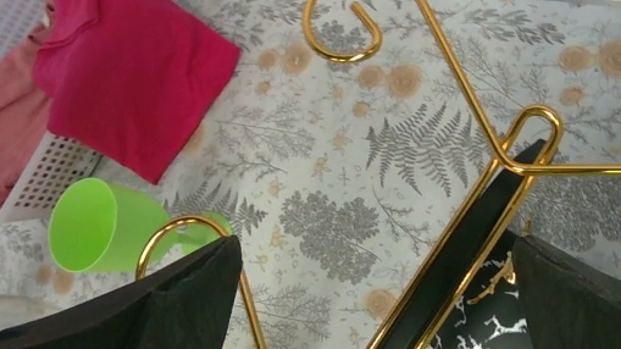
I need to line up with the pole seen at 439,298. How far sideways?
right: 0.024 metres

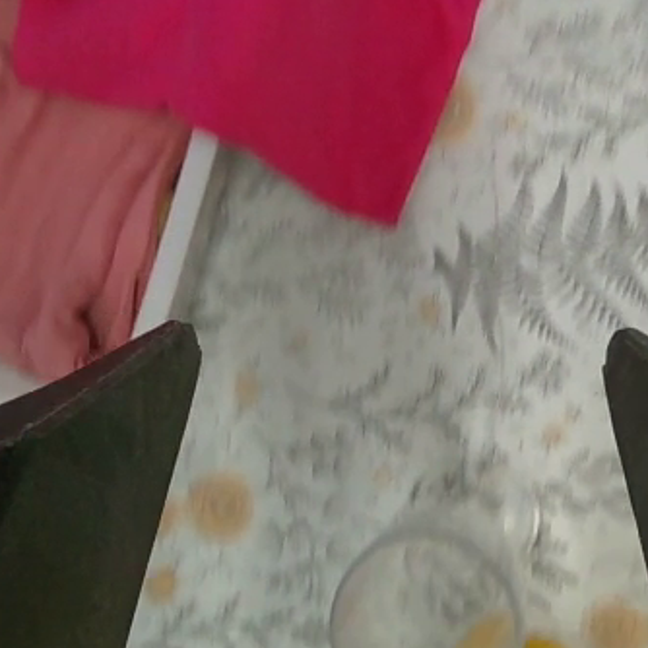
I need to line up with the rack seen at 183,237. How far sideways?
left: 0.102 metres

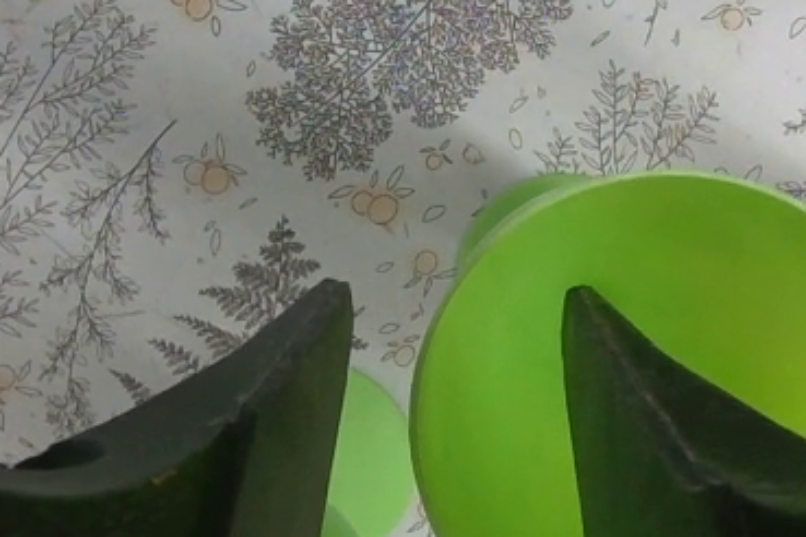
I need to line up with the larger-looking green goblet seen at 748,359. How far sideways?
right: 0.053 metres

